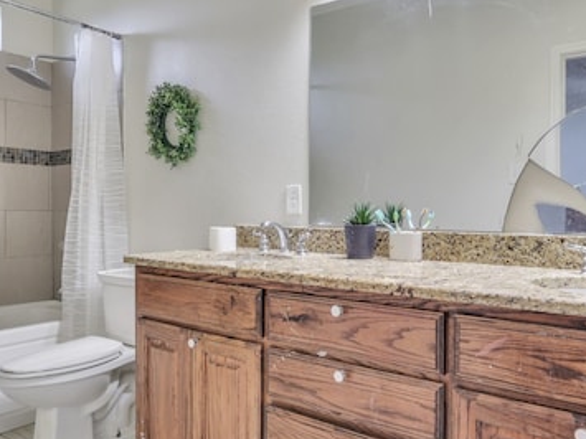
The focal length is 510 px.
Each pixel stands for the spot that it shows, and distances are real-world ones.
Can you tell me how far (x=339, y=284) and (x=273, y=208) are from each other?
102cm

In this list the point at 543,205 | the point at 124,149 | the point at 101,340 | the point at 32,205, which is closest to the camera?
the point at 543,205

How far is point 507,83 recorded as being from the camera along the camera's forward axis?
1.59m

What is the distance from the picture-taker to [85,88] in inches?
115

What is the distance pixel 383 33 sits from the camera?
75.4 inches

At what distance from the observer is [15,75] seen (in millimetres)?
3401

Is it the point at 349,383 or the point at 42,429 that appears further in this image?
the point at 42,429

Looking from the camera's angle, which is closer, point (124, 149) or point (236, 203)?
point (236, 203)

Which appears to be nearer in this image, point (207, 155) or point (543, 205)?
point (543, 205)

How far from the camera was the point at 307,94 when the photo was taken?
7.00 feet

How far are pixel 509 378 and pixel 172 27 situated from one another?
2396mm

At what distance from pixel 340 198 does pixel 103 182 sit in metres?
1.46

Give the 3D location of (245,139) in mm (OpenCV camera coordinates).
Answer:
(-208, -367, 2377)

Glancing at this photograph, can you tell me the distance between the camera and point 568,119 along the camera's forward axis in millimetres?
1449

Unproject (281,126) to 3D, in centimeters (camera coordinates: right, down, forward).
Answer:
(-4, -40, 222)

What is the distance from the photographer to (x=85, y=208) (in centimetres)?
287

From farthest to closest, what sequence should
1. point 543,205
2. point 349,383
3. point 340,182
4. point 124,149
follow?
point 124,149 → point 340,182 → point 543,205 → point 349,383

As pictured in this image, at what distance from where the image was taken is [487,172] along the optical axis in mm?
1635

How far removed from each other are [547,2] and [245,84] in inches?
52.2

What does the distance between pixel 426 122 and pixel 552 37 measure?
49 cm

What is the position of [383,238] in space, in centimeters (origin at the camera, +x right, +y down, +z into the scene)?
(34, 7, 186)

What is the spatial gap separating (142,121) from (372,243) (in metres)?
1.68

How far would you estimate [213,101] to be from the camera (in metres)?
2.52
